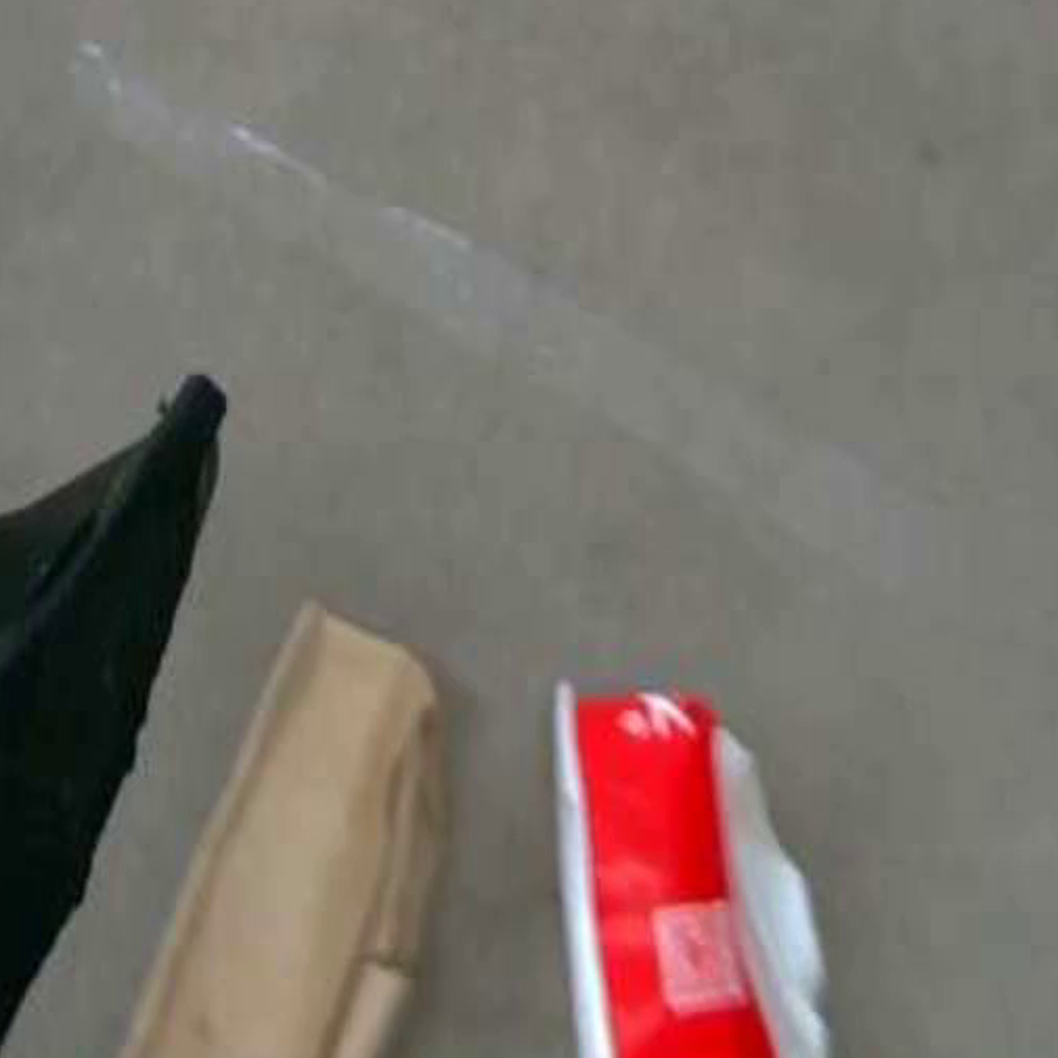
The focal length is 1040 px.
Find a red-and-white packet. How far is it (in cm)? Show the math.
Location: (694, 948)
Endpoints: (563, 909), (803, 883)
Apparent span = √((803 - 563)² + (909 - 883)²) = 241 px
Actual span ≈ 9.5 cm
Distance = focal length × actual span / apparent span = 1040 × 9.5 / 241 = 41.0 cm
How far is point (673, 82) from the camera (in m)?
0.623
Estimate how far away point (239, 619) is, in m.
0.433
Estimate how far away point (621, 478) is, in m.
0.499
